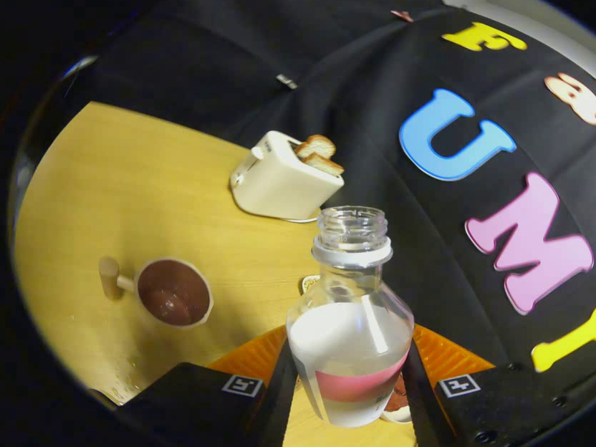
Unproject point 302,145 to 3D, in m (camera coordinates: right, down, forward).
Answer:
(0.003, -0.190, 0.480)

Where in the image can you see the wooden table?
(127, 190)

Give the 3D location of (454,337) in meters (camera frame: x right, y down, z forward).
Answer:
(0.403, 0.366, 0.460)

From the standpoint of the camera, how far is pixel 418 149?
59.1 centimetres

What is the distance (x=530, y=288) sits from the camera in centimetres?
34.8

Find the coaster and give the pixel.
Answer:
(397, 404)

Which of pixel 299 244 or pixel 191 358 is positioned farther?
pixel 299 244

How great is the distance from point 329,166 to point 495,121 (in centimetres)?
53.6

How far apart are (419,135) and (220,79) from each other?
0.864 metres

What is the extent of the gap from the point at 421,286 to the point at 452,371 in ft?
1.843

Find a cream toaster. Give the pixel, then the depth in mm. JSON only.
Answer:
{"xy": [281, 180], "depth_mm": 431}

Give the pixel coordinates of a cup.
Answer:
(173,292)

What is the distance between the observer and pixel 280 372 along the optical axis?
8.8cm

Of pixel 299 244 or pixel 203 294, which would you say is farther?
pixel 299 244

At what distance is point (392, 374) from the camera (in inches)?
3.31

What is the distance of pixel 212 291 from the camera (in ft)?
1.042

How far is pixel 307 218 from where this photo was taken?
635mm

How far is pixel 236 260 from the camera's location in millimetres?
394

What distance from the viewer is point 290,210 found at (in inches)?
21.02

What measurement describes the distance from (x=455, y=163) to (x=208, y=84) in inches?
40.67

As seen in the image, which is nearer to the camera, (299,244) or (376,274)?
(376,274)

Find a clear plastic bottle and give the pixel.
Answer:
[350,319]
